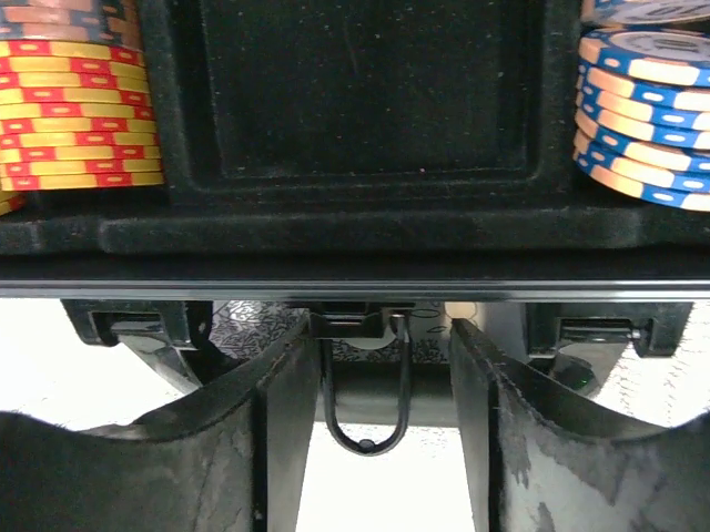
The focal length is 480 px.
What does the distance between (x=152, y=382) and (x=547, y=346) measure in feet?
0.490

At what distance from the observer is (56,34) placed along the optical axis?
0.114 meters

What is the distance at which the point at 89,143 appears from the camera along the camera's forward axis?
120mm

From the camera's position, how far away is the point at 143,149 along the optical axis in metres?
0.130

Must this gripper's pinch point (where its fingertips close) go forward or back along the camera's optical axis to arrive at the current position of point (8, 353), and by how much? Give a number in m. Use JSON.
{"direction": "forward", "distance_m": 0.051}

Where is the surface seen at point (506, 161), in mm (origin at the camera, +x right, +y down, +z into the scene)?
(43, -30, 134)

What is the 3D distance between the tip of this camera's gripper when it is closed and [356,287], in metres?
0.044

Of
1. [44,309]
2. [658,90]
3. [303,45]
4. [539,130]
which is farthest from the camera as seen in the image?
[44,309]

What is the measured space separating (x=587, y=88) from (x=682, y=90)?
0.020 m

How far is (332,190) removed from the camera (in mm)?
129

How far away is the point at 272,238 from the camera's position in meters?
0.119

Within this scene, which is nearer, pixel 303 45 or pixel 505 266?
pixel 505 266

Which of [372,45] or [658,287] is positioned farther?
[372,45]

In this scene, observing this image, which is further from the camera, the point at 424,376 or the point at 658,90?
the point at 424,376

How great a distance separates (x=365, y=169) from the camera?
14.3 cm

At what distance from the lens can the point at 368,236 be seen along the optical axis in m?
0.113

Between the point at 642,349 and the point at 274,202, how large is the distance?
3.94 inches

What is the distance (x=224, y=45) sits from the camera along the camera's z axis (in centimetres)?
14.1

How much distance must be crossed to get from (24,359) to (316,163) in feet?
0.488

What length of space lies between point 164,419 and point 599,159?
100 millimetres

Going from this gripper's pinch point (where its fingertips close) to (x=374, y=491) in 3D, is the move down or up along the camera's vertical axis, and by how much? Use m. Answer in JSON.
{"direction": "down", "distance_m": 0.068}

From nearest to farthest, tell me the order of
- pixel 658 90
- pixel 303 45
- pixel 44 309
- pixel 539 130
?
pixel 658 90 → pixel 539 130 → pixel 303 45 → pixel 44 309

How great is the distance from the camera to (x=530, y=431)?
2.58 inches

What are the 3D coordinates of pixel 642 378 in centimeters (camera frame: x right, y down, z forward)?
(9.6, 3.7, 15.2)

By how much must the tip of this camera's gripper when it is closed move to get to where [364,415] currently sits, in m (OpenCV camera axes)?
(-0.006, 0.027, 0.002)

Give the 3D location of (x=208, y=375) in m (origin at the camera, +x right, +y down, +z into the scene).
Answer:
(-0.046, 0.035, 0.154)

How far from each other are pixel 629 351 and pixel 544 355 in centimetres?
5.7
